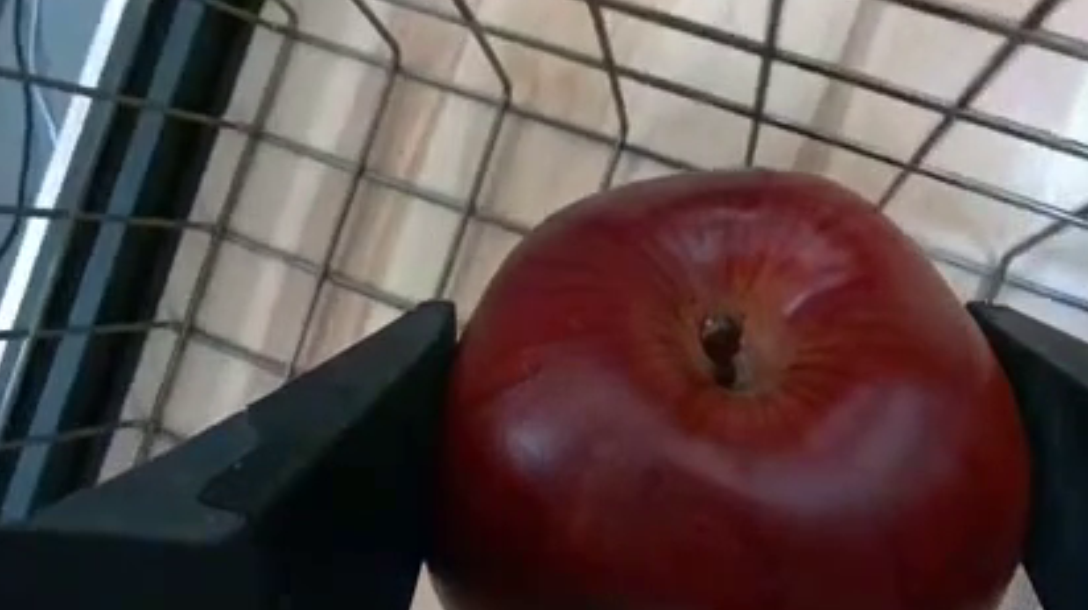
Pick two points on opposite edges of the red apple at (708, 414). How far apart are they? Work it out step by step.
Real size ≈ 5.8 cm
Endpoints: (444, 414), (1015, 414)
Size in pixels = 1015 - 444 = 571 px
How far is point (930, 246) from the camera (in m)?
0.185
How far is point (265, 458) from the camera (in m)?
0.067
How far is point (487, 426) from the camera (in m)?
0.083
